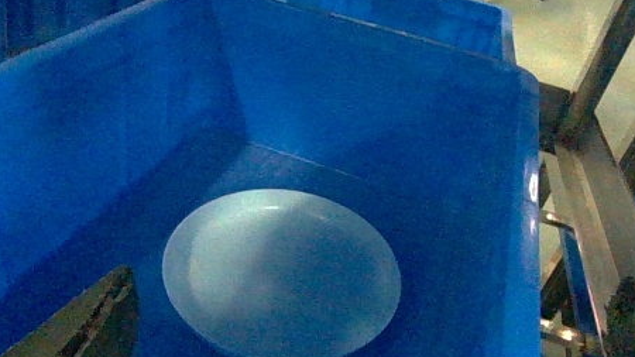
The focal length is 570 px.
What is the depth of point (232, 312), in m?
0.422
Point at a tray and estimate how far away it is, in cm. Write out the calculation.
Position in the image: (281, 274)
Edges: (162, 279), (401, 279)
Size in pixels = 401 - 162 = 239 px
True size ~ 18.6 cm
Distance from the camera = focal length * true size / size in pixels = 570 * 18.6 / 239 = 44.4 cm
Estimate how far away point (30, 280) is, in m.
0.412
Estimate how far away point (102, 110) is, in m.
0.440
